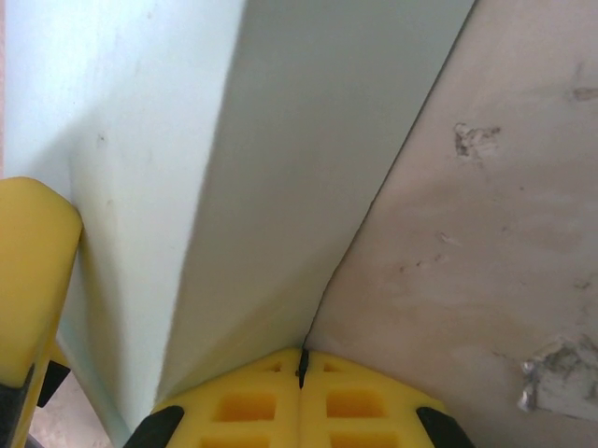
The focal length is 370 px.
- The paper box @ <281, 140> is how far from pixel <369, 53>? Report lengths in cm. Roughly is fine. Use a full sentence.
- The distance of pixel <369, 53> from the paper box @ <281, 140> is about 2cm.
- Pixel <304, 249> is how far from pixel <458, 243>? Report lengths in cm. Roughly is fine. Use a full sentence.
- The distance of pixel <458, 243> from pixel <304, 249> is about 3cm.
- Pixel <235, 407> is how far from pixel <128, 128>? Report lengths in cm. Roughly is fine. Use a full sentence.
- The distance of pixel <128, 128> from pixel <235, 407> is about 6cm.
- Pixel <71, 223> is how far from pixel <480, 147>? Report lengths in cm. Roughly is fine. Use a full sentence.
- The distance of pixel <480, 147> from pixel <71, 223> is about 8cm.
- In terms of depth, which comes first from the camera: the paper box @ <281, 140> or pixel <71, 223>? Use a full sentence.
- Measured from the camera, the closer of the paper box @ <281, 140> and pixel <71, 223> is the paper box @ <281, 140>.
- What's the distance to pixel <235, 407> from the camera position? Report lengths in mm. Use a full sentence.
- Relative to the camera, pixel <235, 407> sits at a depth of 71mm.
